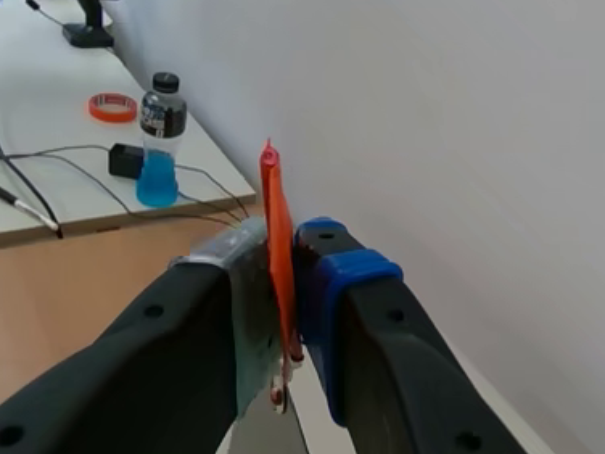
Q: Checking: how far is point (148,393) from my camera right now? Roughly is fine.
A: About 3 inches
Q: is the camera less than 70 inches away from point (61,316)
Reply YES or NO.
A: YES
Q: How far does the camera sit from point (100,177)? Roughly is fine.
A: About 43 inches
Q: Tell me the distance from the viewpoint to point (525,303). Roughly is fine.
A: About 28 inches
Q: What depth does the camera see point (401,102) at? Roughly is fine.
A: About 33 inches
